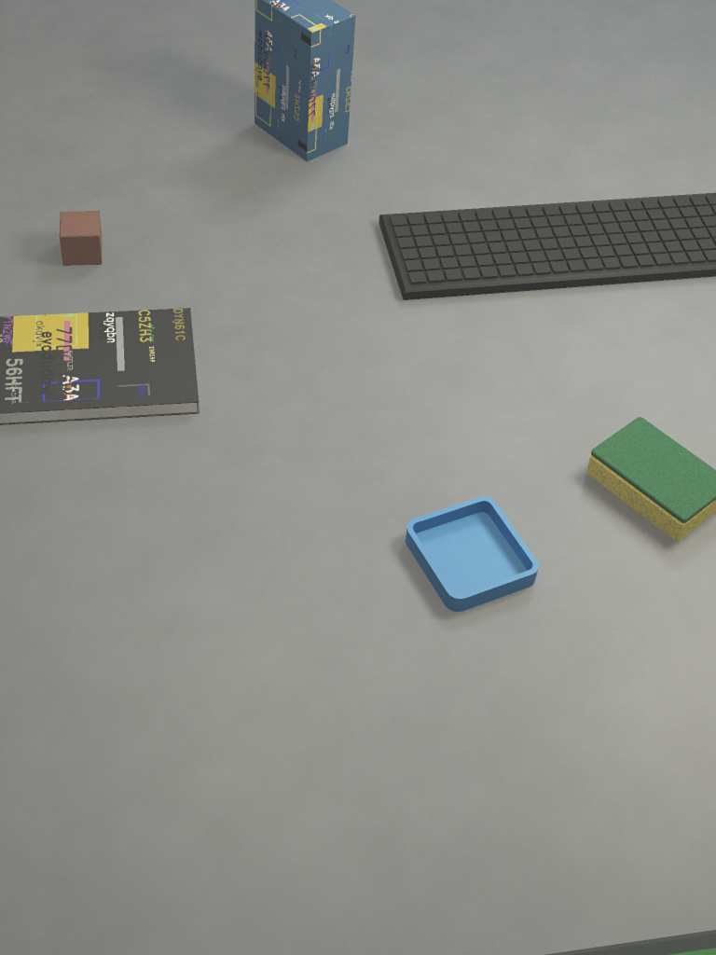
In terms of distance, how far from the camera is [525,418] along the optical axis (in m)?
1.299

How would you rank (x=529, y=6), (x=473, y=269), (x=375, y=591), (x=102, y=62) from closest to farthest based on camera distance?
(x=375, y=591) < (x=473, y=269) < (x=102, y=62) < (x=529, y=6)

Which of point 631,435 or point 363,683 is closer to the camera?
point 363,683

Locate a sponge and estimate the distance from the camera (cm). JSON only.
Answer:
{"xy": [655, 477], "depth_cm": 121.3}

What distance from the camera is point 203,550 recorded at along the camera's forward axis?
116.7cm

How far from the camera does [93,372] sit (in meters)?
1.283

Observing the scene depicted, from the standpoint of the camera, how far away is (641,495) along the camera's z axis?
120.9 centimetres

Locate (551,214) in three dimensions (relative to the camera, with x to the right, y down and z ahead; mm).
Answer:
(210, -285, 1490)

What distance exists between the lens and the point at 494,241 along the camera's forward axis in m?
1.453

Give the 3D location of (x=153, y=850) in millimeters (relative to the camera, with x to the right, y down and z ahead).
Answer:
(-146, 266, 979)

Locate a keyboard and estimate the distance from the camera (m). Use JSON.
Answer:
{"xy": [551, 245], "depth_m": 1.453}

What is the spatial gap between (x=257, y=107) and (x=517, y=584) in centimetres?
71.9

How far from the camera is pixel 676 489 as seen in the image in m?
1.206

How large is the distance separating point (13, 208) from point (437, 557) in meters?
0.637

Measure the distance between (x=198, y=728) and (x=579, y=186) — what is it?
32.24 inches

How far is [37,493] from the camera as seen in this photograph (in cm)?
119.9

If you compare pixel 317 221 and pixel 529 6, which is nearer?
pixel 317 221

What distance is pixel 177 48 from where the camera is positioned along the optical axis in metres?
1.704

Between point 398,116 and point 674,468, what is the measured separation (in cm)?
63.4
